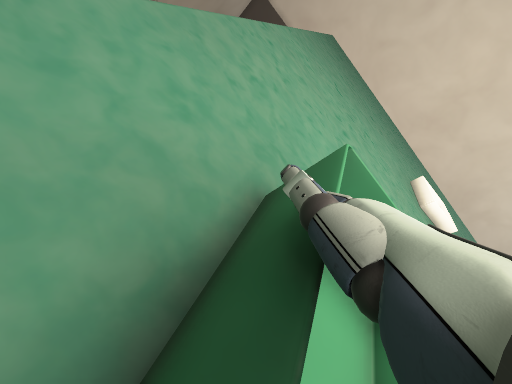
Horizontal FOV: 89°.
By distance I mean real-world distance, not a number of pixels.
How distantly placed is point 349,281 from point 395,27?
2.721 meters

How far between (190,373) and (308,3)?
9.226 ft

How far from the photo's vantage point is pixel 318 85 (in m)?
0.837

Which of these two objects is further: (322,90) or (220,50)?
(322,90)

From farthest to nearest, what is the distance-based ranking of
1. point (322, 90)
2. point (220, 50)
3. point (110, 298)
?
point (322, 90)
point (220, 50)
point (110, 298)

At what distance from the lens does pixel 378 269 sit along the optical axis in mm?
73

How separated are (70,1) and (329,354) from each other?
440mm

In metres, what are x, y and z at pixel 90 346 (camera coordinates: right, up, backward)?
(-0.092, -0.086, -0.143)

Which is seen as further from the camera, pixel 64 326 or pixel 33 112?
pixel 33 112

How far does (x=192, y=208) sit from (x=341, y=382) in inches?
9.10

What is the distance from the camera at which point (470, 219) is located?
8.580 feet

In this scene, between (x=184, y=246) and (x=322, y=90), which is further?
(x=322, y=90)

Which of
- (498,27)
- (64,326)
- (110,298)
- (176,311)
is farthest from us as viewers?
(498,27)

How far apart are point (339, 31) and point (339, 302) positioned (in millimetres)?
2580

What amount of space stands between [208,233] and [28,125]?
0.152 m

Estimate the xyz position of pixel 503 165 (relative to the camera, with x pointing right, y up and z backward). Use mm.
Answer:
(2202, 236, -2303)

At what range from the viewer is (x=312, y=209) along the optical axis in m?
0.102

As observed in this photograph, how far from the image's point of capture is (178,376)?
0.412ft

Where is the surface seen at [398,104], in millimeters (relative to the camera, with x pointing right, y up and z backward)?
(1310, 804, -2380)

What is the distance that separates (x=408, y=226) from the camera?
0.080 meters

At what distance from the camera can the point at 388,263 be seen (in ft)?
0.231

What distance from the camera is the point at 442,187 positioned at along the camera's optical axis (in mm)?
2572

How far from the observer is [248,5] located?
2.412 m
